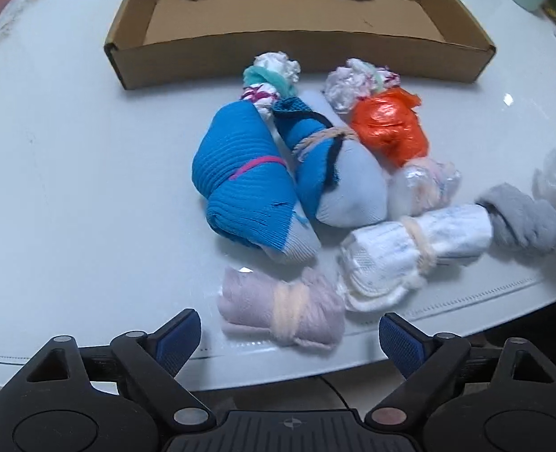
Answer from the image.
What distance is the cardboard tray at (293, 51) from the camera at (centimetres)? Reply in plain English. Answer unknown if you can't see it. The range from the camera to the cardboard tray at (293, 51) is 21.2cm.
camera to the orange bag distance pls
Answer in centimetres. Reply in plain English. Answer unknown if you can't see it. Relative to the camera, the orange bag sits at a depth of 17.5cm.
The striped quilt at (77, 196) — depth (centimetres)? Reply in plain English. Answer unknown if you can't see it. unknown
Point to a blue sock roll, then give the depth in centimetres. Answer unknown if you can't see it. (244, 179), 14.2cm
